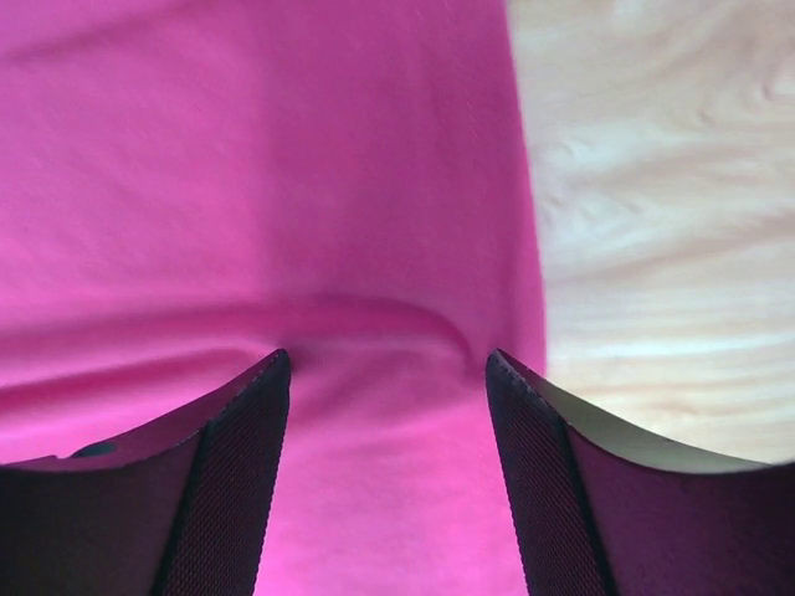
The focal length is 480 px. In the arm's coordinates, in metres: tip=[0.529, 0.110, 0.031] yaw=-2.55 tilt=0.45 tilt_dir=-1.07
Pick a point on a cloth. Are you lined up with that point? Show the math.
Cloth: at (239, 179)
Spot straight below the gripper: (388, 358)
Error right in the picture ≈ -0.040 m
Error up in the picture ≈ 0.056 m
Picture right, in the arm's axes = (cos(yaw), sin(yaw)) = (cos(-2.55), sin(-2.55)) = (-0.830, -0.558)
Picture up, in the arm's axes = (-sin(yaw), cos(yaw)) = (0.558, -0.830)
Move = error right × picture right + error up × picture up = -0.040 × (-0.830, -0.558) + 0.056 × (0.558, -0.830) = (0.064, -0.024) m
New position = tip + move = (0.529, 0.110) + (0.064, -0.024) = (0.593, 0.086) m
Length of the move = √(0.064² + (-0.024)²) = 0.068 m
Lined up (within 0.02 m)? 0.068 ≥ 0.02, so no
